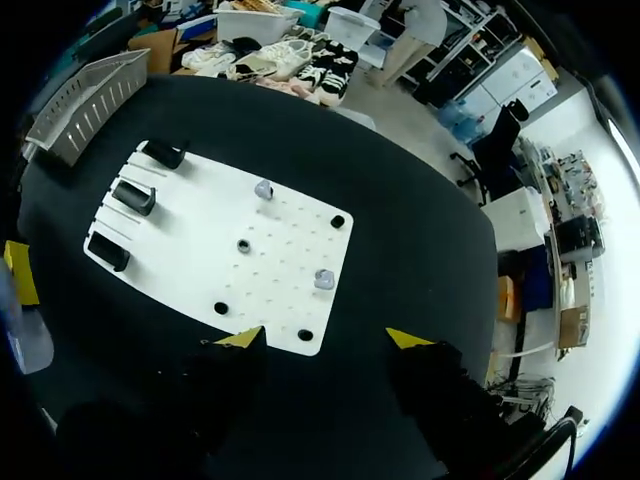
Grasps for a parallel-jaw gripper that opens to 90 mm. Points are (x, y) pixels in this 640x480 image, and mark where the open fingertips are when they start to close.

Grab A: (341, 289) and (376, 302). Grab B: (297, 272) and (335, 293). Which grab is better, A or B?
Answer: B

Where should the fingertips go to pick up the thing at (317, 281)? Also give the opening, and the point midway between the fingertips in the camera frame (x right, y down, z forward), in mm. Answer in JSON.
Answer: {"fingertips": [[309, 264], [322, 302]], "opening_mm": 38, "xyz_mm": [-8, 31, 197]}

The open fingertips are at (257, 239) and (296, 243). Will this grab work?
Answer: No

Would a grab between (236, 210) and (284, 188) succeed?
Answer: Yes

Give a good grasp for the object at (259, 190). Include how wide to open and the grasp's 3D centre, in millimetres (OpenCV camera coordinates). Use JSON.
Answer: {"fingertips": [[243, 197], [279, 201]], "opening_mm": 37, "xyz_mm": [-62, -51, 198]}

